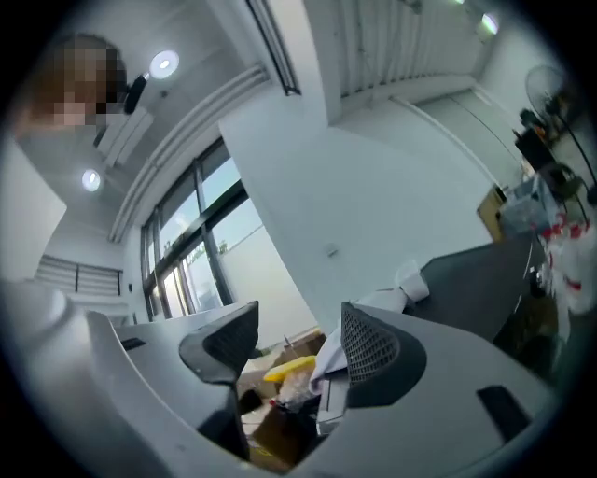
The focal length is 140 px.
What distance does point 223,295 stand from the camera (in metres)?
1.543

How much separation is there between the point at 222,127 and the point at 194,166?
3.403 ft

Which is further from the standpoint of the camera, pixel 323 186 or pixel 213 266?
pixel 213 266

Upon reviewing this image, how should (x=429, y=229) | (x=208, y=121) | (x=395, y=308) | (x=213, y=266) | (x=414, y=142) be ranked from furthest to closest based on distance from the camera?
(x=208, y=121)
(x=213, y=266)
(x=414, y=142)
(x=429, y=229)
(x=395, y=308)

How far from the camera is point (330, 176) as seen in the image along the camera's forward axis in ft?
3.962

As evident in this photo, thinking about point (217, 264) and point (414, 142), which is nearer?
point (414, 142)

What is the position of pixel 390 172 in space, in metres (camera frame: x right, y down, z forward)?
(0.822, -0.567, 1.065)

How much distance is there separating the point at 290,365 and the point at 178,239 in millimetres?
2445

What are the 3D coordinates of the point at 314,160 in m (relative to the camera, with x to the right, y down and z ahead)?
(0.167, -0.750, 1.296)

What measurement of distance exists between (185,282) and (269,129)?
2.573 m

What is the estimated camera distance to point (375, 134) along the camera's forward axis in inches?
46.77

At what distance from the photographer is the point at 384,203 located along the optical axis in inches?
40.33

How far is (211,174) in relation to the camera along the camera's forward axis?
2.288 m

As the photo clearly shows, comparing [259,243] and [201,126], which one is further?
[201,126]

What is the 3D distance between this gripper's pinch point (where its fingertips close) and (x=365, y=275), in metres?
1.012

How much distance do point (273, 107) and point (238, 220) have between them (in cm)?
187.4

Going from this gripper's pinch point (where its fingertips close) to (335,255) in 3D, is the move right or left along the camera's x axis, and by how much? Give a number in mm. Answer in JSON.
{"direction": "right", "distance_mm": 292}

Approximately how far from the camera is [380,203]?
3.401 feet

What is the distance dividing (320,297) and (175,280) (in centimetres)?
240.0

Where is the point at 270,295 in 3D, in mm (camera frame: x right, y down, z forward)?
(-290, 642, 1443)

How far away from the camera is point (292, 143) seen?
1435 mm

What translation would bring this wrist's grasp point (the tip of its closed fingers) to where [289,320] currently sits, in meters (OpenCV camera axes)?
(-0.078, 0.821, 1.222)

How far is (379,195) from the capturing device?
105.2cm

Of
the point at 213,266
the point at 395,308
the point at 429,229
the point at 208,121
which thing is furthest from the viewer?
the point at 208,121

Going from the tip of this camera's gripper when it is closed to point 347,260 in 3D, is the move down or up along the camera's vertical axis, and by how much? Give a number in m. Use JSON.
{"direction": "down", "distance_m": 0.134}

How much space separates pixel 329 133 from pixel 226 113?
2.554 metres

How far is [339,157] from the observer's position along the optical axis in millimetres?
1233
